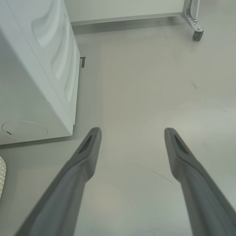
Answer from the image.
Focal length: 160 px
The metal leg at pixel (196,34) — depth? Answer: About 27.8in.
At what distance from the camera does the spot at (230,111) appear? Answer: About 19.7in.
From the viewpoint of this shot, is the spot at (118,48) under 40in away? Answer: Yes.
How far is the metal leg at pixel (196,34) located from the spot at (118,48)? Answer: About 14.3in.
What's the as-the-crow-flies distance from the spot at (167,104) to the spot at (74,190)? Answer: About 20.1in.
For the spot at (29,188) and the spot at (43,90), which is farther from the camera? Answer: The spot at (29,188).
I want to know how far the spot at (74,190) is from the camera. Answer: About 2.6in.
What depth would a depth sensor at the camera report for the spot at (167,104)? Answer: About 21.2in.
